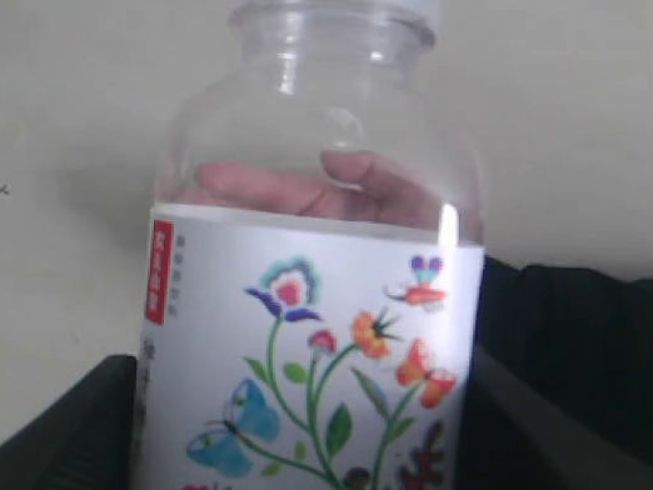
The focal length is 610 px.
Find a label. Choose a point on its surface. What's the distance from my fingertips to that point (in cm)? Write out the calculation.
Where the fingertips would meet: pixel (292, 400), depth: about 12.0 cm
Label: pixel (304, 359), depth: about 8.7 cm
Forward = object depth - fingertip depth = 8.7 - 12.0 = -3.3 cm
Right of the fingertips: about 0.1 cm
Down from the fingertips: about -1.5 cm
Straight-line distance = sqrt(forward^2 + right^2 + down^2) = sqrt((-3.3)^2 + 0.1^2 + (-1.5)^2) = 3.6 cm
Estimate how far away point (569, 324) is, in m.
0.323
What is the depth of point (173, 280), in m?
0.094
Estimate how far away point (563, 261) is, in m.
0.380
